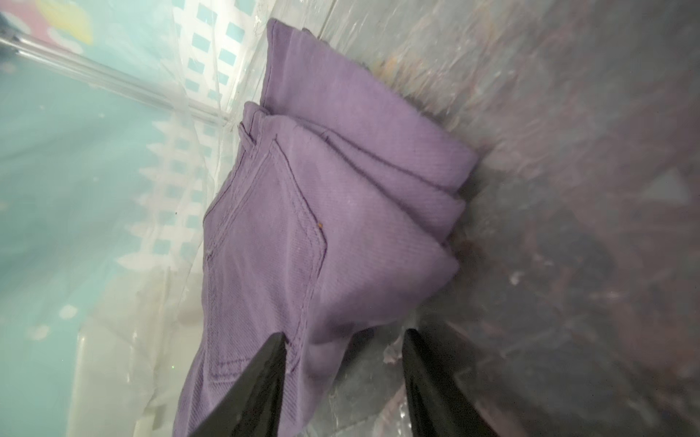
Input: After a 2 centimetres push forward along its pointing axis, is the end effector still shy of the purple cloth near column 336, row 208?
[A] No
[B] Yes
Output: B
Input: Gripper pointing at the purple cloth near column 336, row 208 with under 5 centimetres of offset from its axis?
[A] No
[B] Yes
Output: B
